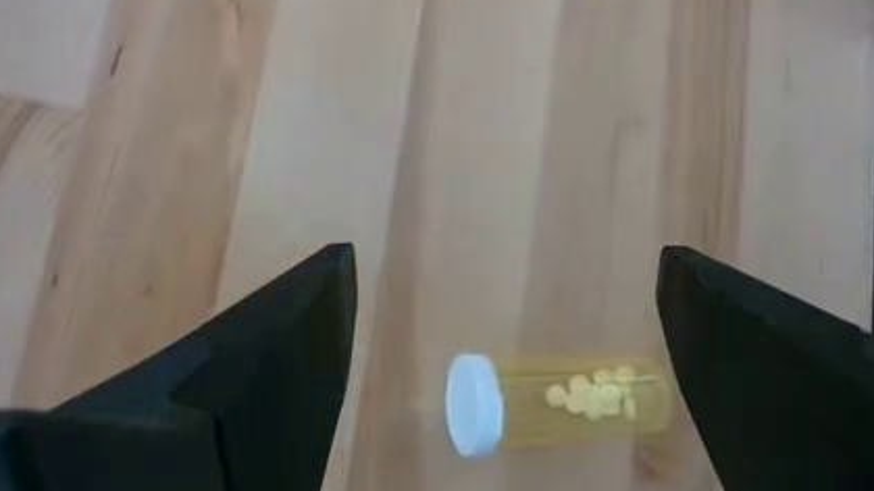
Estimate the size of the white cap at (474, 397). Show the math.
True span ≈ 2.6 cm
Edge pixels: (474, 354), (474, 456)
Apparent span = 456 − 354 = 102 px
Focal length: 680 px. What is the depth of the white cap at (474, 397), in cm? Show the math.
Distance = focal length × true span ÷ apparent span = 680 × 2.6 ÷ 102 = 17.3 cm
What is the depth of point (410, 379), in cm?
19.5
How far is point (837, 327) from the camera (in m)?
0.075
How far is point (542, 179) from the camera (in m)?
0.215
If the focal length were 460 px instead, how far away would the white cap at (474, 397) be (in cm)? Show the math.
Distance = focal length × true span ÷ apparent span = 460 × 2.6 ÷ 102 = 11.7 cm
